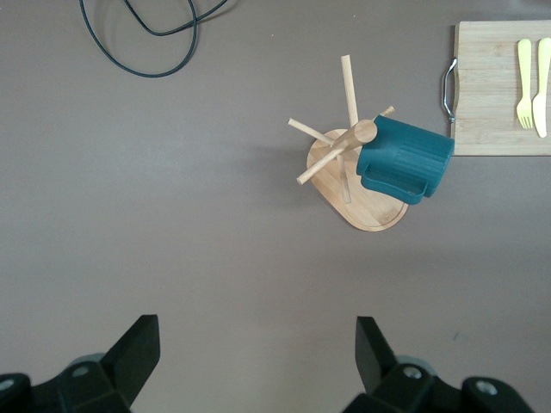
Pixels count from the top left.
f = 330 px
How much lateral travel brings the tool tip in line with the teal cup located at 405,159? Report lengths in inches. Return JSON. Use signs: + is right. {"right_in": 6.0}
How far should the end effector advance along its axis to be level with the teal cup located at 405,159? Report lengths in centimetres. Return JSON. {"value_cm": 21.9}
